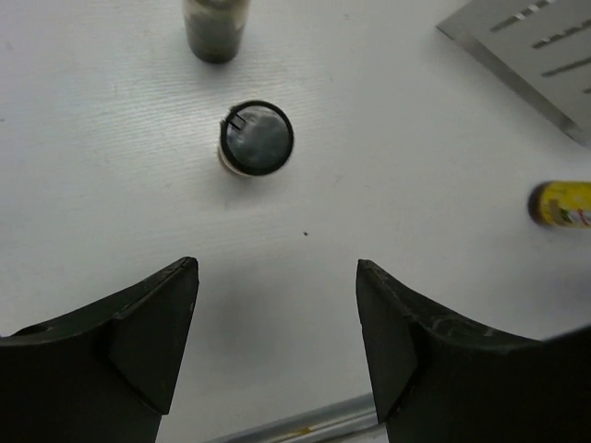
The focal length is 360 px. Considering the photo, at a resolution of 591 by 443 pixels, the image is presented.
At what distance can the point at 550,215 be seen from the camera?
1.114ft

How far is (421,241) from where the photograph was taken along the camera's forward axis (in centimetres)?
34.0

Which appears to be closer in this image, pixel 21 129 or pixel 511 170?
pixel 21 129

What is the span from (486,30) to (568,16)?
0.189 feet

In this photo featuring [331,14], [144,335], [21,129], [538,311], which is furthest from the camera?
[538,311]

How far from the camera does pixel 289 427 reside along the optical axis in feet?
1.093

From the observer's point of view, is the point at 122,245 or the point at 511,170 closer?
the point at 122,245

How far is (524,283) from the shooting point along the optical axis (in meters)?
0.369

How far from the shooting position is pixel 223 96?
290 mm

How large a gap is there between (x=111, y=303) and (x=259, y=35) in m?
0.263

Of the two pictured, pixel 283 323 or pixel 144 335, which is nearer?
pixel 144 335

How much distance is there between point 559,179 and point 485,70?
0.450 feet

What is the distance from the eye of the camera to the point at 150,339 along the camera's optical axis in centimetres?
10.0

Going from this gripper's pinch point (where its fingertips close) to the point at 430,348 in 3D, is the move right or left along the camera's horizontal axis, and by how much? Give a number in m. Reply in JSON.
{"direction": "right", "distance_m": 0.033}

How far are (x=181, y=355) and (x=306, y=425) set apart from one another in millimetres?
259

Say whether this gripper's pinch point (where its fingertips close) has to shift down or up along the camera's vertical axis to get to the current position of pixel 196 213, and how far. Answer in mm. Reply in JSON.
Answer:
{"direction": "up", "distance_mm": 26}

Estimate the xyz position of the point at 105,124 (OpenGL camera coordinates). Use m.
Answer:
(-0.140, 0.077, -0.275)

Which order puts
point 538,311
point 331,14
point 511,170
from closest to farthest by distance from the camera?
1. point 331,14
2. point 511,170
3. point 538,311

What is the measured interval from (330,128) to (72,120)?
0.664 feet

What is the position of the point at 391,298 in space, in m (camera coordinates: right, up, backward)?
(0.028, -0.020, -0.099)

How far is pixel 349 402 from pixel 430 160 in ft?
0.790

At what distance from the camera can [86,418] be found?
0.235ft

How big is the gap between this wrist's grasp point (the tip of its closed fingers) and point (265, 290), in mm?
170

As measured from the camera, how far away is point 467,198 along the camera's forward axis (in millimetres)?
345

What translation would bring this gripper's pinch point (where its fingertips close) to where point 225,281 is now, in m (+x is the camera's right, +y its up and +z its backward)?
(-0.048, -0.031, -0.157)

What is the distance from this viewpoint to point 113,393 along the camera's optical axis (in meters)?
0.080

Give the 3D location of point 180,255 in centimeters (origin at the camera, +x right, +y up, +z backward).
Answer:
(-8.9, -2.5, -29.7)
